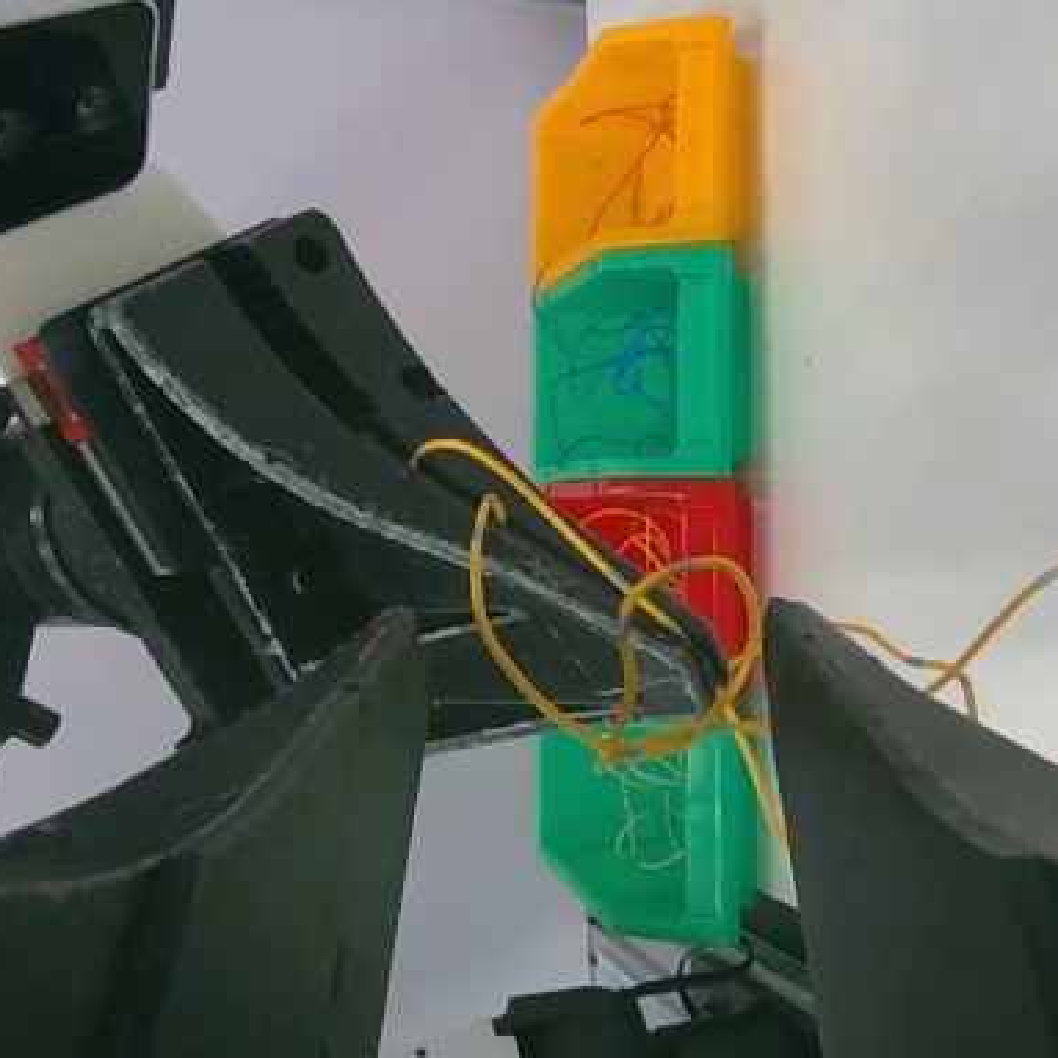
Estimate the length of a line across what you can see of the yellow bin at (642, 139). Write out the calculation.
Real size ≈ 12.2 cm
Edge pixels: (639, 26), (639, 247)
Apparent size = 247 − 26 = 221 px
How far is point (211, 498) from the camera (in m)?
0.196
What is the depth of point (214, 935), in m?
0.068
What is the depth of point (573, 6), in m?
0.931
